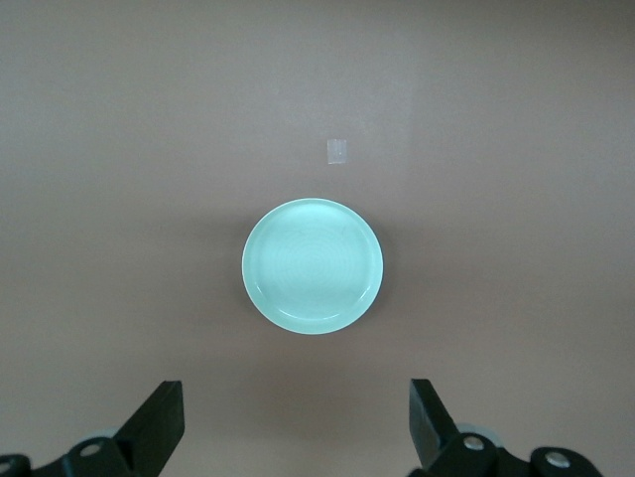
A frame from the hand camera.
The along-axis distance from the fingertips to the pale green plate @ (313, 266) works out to 0.36 metres.
